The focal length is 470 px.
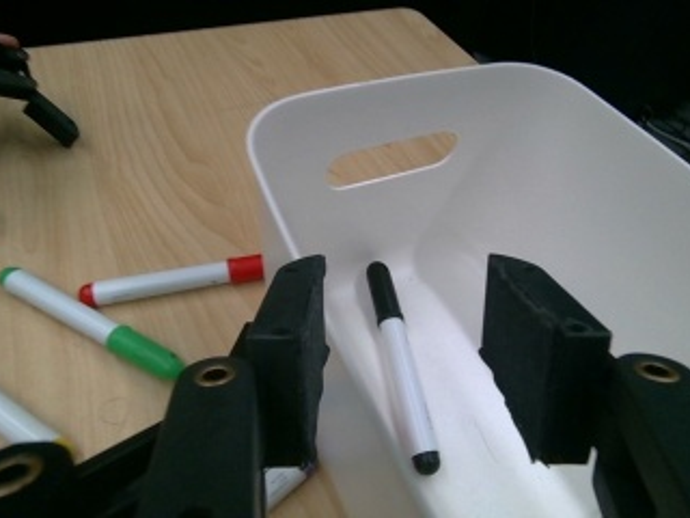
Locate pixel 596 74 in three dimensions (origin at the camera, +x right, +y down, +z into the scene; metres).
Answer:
(0.786, -0.577, 1.425)

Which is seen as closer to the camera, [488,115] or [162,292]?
[488,115]

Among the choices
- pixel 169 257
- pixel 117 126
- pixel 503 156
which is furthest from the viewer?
pixel 117 126

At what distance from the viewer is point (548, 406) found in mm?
74

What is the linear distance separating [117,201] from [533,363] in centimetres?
34.7

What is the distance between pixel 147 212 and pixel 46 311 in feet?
0.322

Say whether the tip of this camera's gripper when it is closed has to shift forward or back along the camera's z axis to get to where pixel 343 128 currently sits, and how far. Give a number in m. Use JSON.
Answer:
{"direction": "forward", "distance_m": 0.115}

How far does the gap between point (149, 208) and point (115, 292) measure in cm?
8.6

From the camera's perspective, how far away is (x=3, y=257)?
12.38 inches

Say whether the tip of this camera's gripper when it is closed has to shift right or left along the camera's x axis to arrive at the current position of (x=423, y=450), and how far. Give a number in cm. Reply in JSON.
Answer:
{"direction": "right", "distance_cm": 2.8}

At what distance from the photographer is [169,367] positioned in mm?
263

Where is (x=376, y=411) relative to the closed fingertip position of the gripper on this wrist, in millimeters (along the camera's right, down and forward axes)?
(-6, 32, 7)

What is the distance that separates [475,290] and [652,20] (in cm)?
139.3

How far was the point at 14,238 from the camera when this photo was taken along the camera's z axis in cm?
32.4

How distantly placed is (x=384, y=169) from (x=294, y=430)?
0.352 m

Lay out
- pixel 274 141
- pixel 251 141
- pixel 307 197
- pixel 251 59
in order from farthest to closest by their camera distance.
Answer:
pixel 251 59 > pixel 307 197 > pixel 274 141 > pixel 251 141

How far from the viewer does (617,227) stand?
0.784 feet

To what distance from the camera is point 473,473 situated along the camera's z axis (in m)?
0.254

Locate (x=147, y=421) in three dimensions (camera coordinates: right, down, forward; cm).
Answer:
(-10.6, 8.8, 25.7)

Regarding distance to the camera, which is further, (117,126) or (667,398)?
(117,126)

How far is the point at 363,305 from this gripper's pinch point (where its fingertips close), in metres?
0.201

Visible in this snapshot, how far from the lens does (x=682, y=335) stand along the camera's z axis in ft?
0.732

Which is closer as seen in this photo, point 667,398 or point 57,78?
point 667,398

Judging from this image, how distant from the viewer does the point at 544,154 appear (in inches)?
10.38

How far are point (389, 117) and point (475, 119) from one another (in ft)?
0.190

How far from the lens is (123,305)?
0.984 feet

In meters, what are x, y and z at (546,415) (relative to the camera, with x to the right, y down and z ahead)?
(0.033, 0.025, 0.074)
